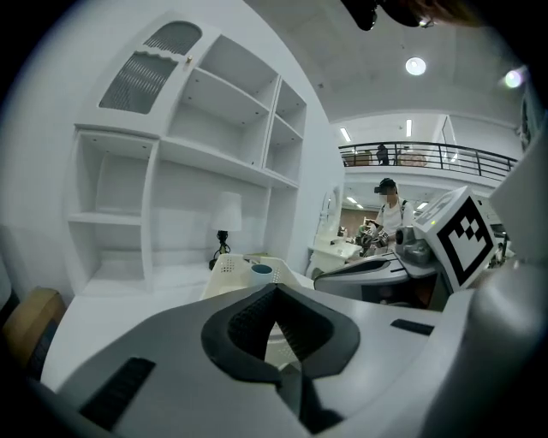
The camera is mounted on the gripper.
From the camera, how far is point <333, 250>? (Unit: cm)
about 141.3 centimetres
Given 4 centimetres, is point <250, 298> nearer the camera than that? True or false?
false
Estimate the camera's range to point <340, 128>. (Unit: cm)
about 374.6 centimetres
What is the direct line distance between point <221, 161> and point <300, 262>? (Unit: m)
about 1.239 metres
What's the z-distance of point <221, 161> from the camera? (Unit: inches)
about 18.1 inches
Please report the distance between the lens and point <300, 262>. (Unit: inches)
about 53.7 inches
